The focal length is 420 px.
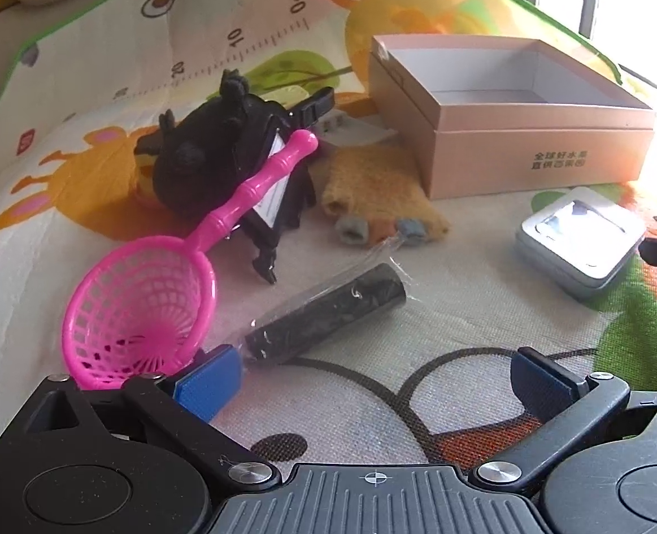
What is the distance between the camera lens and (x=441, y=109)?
23.7 centimetres

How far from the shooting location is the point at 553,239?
0.214 metres

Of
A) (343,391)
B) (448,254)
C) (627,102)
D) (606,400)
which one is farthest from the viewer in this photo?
(627,102)

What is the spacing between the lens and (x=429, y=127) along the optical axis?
255mm

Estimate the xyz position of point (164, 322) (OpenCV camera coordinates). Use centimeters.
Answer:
(-8.2, 2.8, 19.9)

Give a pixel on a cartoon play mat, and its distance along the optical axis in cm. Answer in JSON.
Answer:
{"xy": [91, 214], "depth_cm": 28.0}

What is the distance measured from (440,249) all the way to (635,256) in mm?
135

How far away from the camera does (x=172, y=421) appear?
0.079 metres

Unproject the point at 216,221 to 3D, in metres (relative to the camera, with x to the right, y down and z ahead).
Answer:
(-0.051, -0.020, 0.186)

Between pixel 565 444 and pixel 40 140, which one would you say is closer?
pixel 565 444

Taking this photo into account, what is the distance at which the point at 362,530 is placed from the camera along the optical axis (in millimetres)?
50

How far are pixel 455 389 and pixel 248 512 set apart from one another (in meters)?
0.136

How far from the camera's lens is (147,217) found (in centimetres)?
27.7

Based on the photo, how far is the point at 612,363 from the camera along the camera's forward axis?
17.0 centimetres

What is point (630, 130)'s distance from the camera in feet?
0.837

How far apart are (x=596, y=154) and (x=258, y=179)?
25.3cm

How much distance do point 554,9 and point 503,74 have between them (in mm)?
3022

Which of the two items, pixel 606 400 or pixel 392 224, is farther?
pixel 392 224

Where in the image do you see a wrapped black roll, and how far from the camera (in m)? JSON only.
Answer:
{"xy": [328, 313], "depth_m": 0.189}
